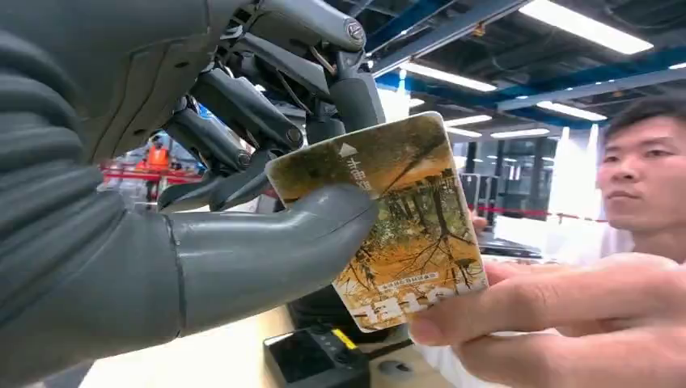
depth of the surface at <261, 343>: 682 mm
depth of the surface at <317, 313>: 672 mm
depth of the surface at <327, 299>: 686 mm
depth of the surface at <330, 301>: 683 mm
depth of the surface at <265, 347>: 599 mm
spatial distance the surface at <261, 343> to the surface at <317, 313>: 127 mm
